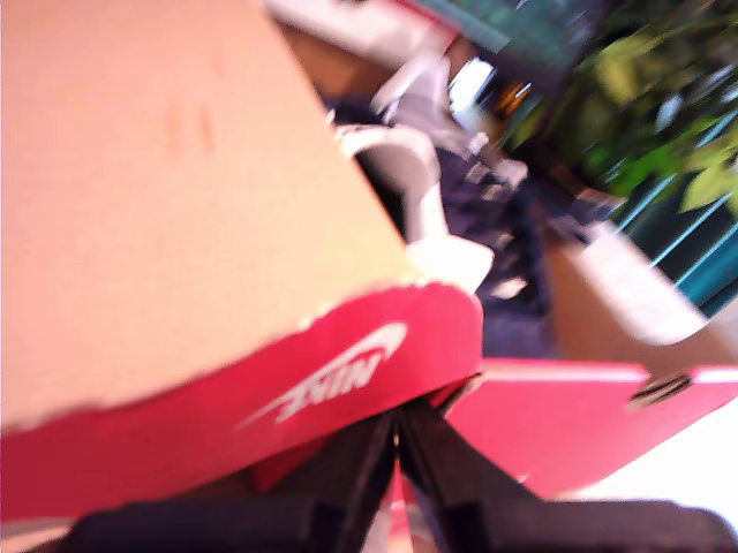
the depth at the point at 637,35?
Around 56.5 centimeters.
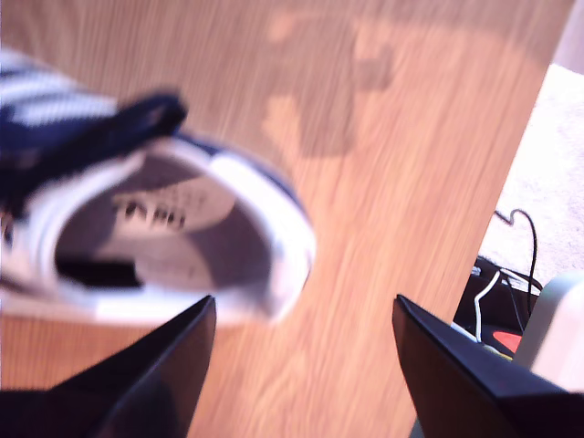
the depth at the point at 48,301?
Around 16.2 centimeters.
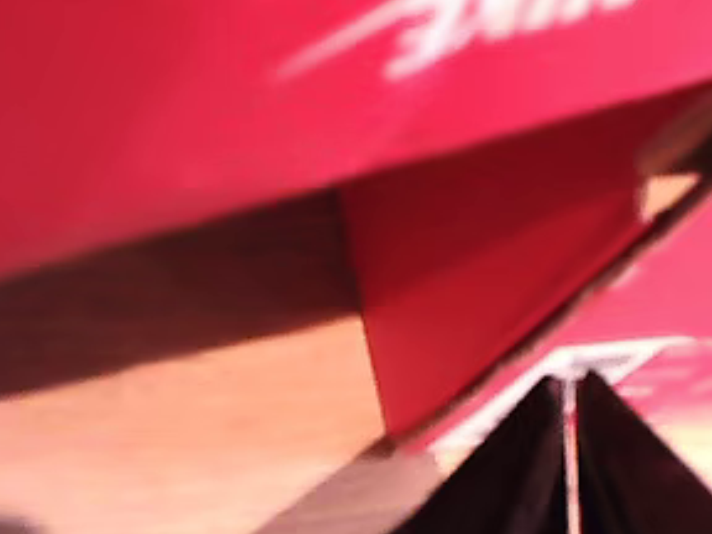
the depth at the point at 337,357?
Around 18.2 centimeters.
